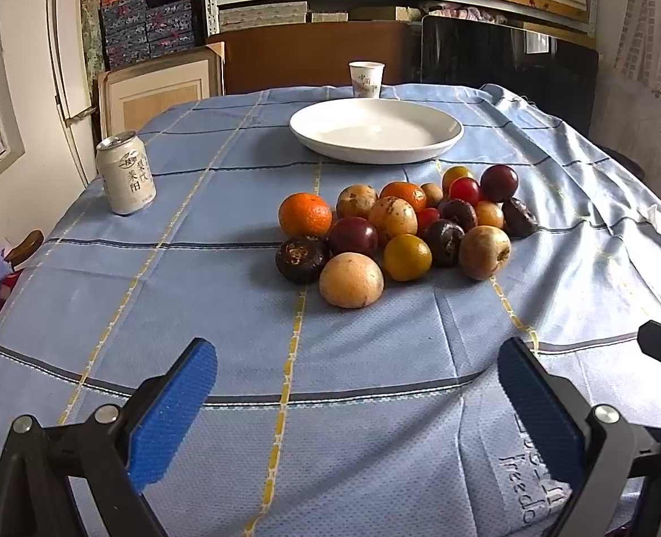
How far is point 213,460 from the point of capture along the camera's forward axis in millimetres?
156

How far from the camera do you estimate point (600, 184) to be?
389 mm

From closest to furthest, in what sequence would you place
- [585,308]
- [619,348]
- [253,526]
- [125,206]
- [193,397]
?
[193,397]
[253,526]
[619,348]
[585,308]
[125,206]

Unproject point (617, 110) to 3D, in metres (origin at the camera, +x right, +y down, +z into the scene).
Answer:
(1.418, -0.766, 1.138)

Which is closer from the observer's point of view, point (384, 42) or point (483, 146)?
point (483, 146)

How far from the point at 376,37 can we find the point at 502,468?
1538 mm

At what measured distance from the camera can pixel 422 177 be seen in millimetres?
399

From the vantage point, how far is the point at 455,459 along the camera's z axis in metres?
0.14

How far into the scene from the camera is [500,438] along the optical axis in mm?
147

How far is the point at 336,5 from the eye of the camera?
1242mm

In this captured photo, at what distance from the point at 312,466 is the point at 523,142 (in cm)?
56.4

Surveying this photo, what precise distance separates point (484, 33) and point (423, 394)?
1530mm

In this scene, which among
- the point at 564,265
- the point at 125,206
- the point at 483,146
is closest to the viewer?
the point at 564,265

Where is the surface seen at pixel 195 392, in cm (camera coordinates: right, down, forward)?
(-4.2, 3.9, 9.6)

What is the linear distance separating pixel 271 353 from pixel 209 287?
0.09 m

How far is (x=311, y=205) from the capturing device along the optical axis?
0.30 m

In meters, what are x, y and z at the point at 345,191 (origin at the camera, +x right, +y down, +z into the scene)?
(0.014, -0.075, 0.331)

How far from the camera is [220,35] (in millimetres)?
1200

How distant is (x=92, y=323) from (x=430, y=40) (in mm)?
1469

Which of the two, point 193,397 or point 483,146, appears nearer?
point 193,397

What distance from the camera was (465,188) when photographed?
0.991ft

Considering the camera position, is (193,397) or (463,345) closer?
(193,397)

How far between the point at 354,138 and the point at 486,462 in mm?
460
